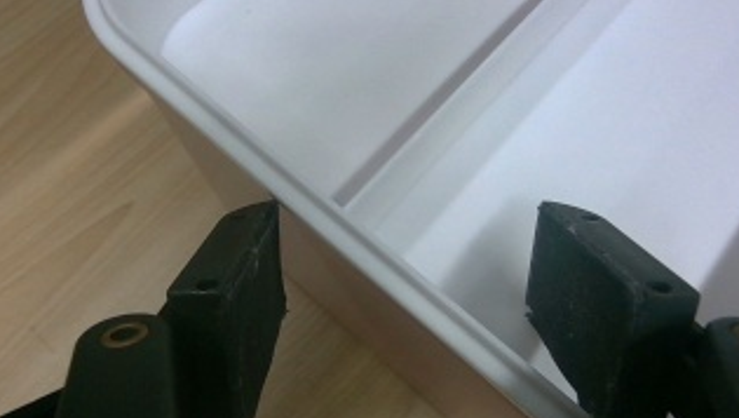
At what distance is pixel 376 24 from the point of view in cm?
21.5

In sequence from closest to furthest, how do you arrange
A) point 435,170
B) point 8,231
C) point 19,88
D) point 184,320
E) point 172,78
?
point 184,320, point 172,78, point 435,170, point 8,231, point 19,88

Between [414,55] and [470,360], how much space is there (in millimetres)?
153

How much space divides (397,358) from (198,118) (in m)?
0.106

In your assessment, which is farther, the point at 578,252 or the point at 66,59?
the point at 66,59

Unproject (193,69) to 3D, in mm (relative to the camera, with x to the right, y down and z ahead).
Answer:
(-71, -56, 205)

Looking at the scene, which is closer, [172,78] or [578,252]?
[578,252]

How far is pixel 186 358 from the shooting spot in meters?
0.074

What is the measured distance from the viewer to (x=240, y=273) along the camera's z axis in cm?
7.8

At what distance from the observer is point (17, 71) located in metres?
0.244

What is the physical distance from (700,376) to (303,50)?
18.1 centimetres

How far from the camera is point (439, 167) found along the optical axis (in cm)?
19.2

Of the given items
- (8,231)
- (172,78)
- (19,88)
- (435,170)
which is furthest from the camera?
(19,88)

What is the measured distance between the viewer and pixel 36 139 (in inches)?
9.08

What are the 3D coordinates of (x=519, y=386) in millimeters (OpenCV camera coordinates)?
(25, 29, 83)

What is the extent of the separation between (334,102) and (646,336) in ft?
0.503

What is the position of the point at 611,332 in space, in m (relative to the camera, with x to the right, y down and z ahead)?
(0.037, 0.019, 0.077)

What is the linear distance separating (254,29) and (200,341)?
0.169m

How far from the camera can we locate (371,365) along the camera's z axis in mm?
200

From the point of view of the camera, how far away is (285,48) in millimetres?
210

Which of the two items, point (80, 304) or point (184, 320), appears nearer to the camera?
point (184, 320)

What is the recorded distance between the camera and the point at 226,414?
76 millimetres
